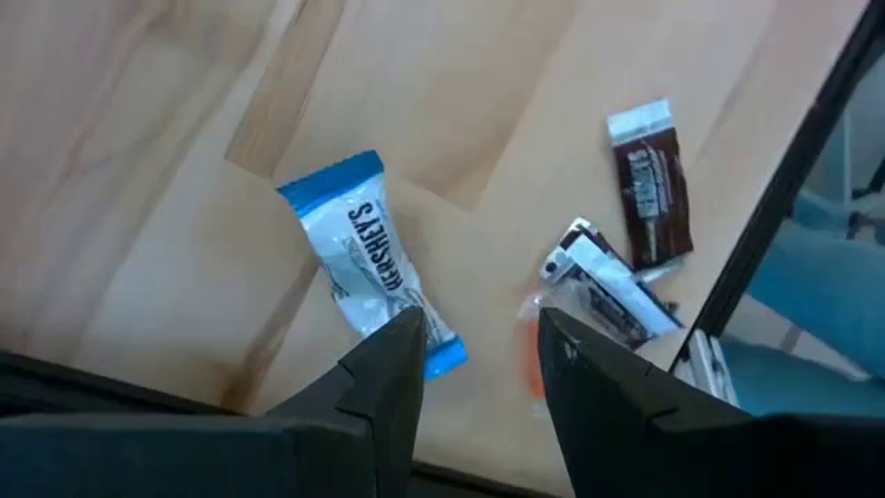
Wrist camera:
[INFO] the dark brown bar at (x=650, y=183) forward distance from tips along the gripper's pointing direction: 96 millimetres
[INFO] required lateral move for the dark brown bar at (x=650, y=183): right
